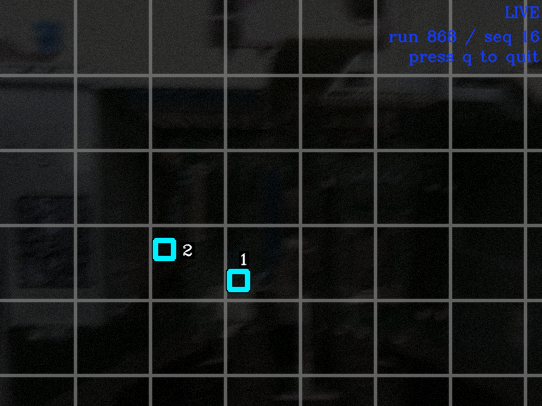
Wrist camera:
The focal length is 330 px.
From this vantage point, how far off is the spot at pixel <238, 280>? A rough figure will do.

38 centimeters.

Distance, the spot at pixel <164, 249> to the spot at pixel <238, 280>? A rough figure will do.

9 centimeters.

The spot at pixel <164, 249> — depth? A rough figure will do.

37 centimeters.

